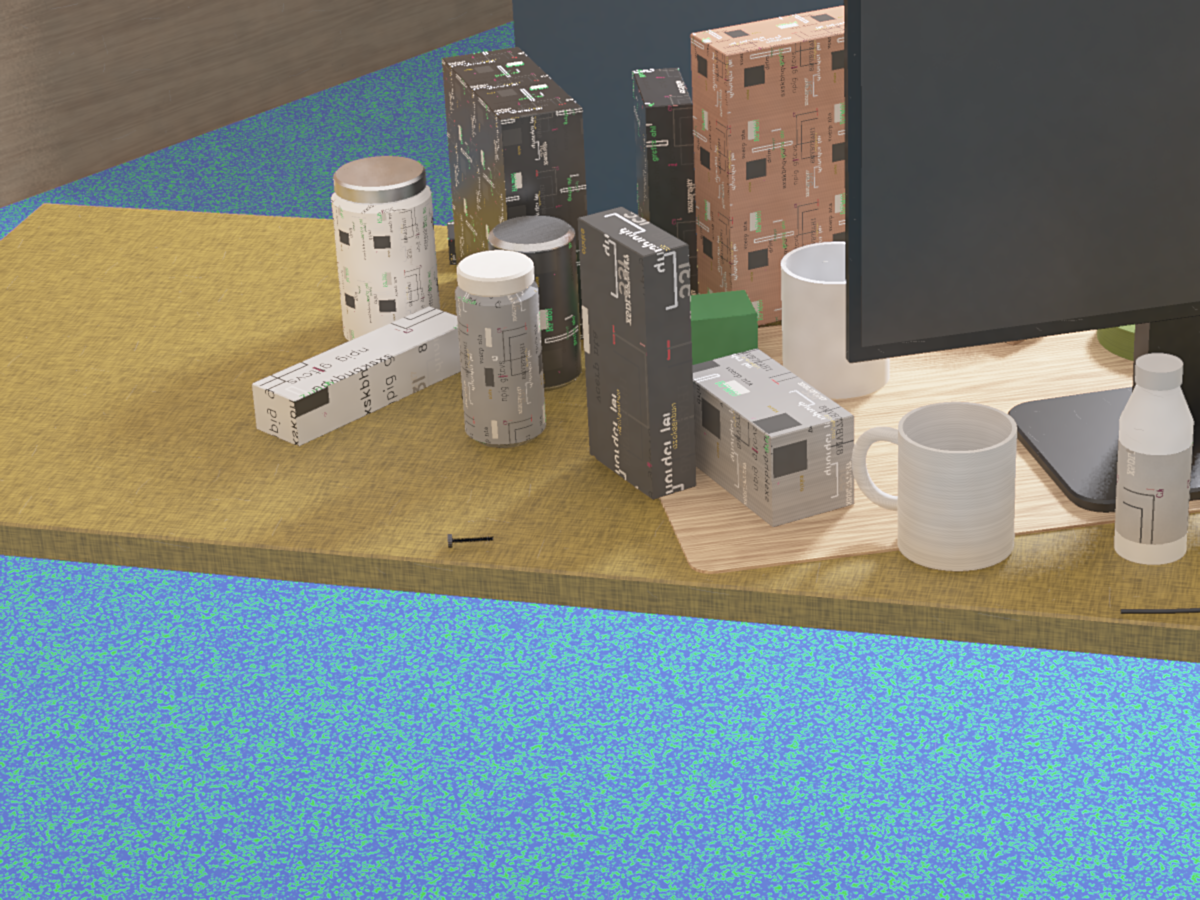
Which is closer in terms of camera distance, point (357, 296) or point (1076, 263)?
point (1076, 263)

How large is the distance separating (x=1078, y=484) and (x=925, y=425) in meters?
0.130

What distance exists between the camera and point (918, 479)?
1.833 m

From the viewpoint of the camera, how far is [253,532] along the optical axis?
1.949m

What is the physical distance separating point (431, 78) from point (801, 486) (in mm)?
2932

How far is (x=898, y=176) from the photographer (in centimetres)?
185.6

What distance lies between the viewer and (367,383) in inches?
82.79

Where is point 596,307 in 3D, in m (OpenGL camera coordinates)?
(-0.002, 0.100, -1.958)

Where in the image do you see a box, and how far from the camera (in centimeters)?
(772, 438), 188.6 centimeters

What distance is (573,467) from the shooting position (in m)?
2.018

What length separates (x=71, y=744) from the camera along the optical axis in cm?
287.0

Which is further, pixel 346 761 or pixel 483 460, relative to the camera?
pixel 346 761

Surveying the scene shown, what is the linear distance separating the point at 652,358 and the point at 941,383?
0.299 meters

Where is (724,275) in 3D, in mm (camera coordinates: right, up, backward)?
(99, 138, -2207)

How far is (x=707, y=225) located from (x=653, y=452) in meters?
0.329

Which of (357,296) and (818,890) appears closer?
(357,296)

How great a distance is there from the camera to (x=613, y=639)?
3.014 metres

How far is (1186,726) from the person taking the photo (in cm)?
280.7

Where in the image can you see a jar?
(383,242)
